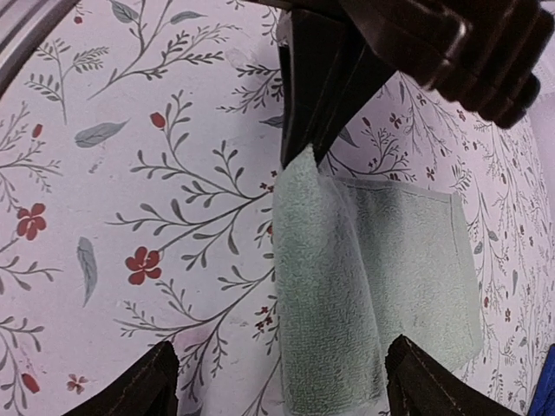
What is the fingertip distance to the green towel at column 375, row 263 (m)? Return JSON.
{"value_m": 0.102}
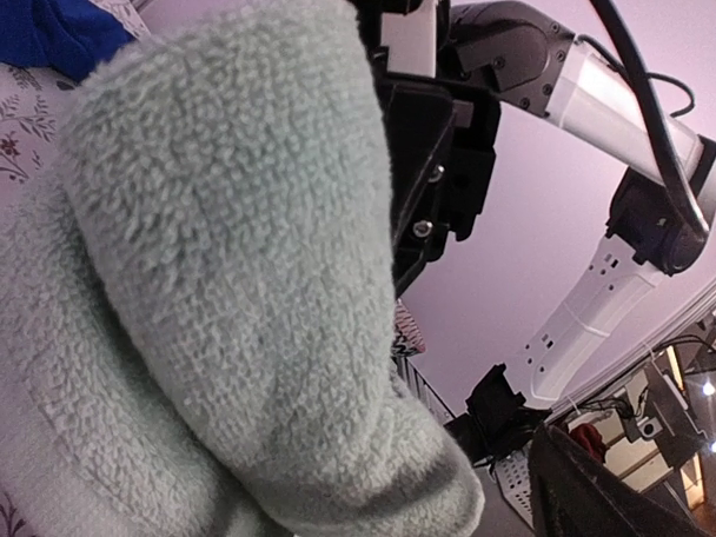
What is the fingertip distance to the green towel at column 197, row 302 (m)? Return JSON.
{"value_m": 0.072}
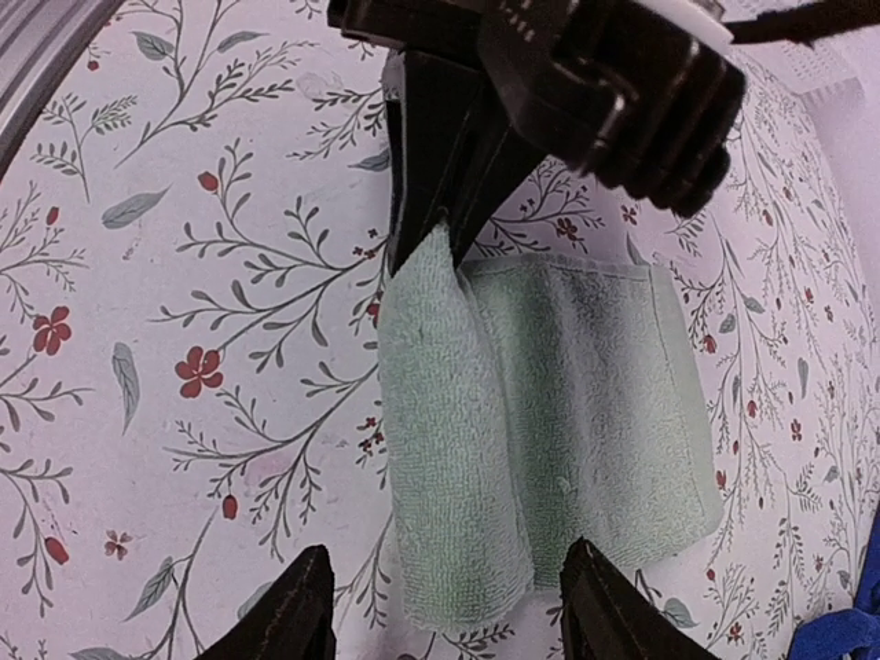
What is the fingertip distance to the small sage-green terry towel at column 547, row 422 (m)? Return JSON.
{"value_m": 0.084}
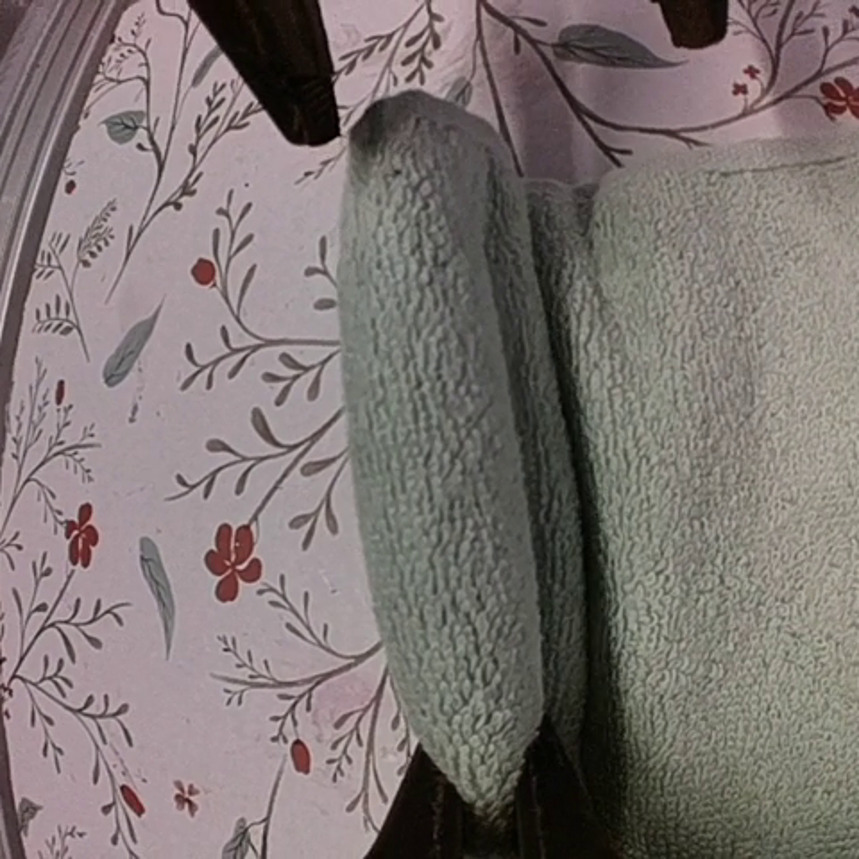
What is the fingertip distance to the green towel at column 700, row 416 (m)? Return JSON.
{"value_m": 0.065}
